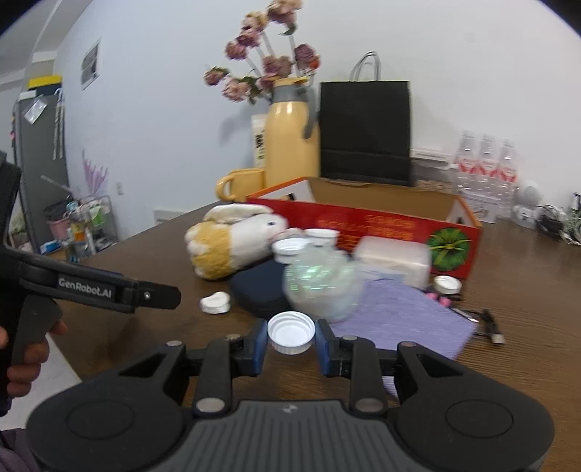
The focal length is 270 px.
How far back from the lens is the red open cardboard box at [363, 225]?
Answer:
approximately 0.326 metres
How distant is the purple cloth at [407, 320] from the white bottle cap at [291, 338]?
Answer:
approximately 0.128 metres
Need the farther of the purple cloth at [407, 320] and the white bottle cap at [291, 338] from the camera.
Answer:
the purple cloth
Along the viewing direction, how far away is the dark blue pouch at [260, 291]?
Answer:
approximately 0.244 metres
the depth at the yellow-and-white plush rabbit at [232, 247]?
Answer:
approximately 0.291 metres
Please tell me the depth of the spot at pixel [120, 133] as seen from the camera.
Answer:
approximately 1.230 metres
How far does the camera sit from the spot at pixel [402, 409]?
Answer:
approximately 0.052 metres
